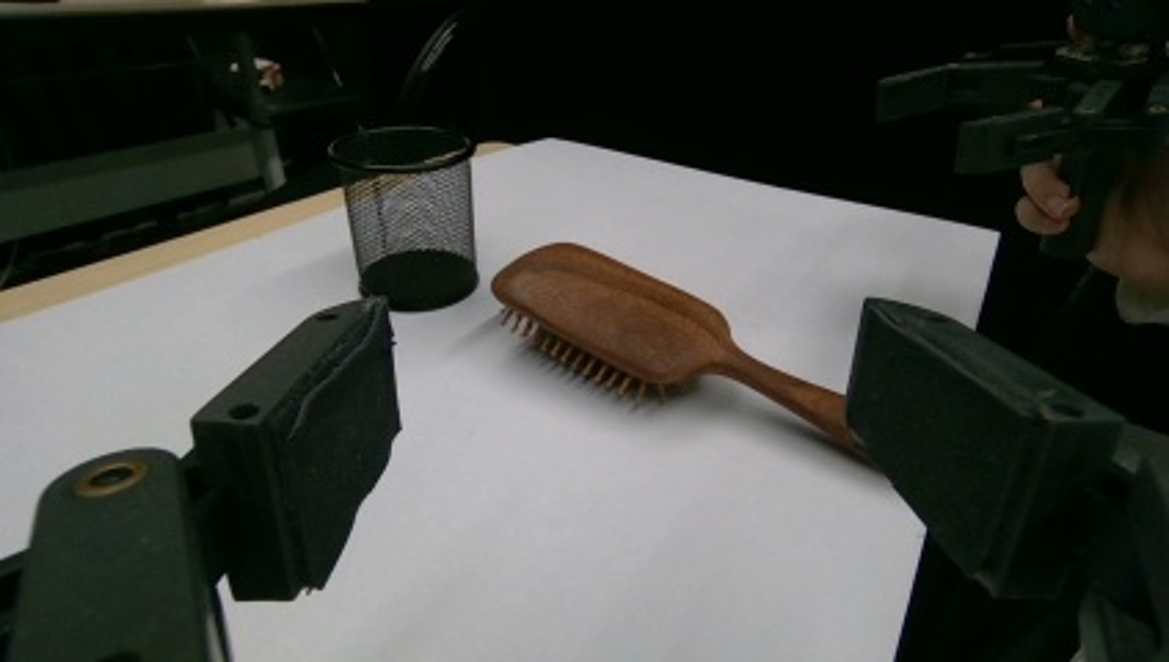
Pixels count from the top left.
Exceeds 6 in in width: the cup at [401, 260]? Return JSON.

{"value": false}

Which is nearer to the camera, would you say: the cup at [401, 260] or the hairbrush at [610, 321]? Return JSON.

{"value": "hairbrush"}

